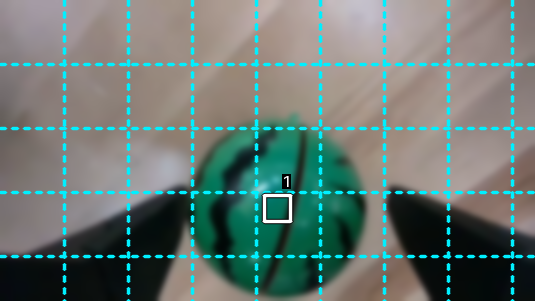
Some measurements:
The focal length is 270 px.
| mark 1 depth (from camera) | 8.4 centimetres. |
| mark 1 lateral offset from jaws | Left by 0.7 centimetres. |
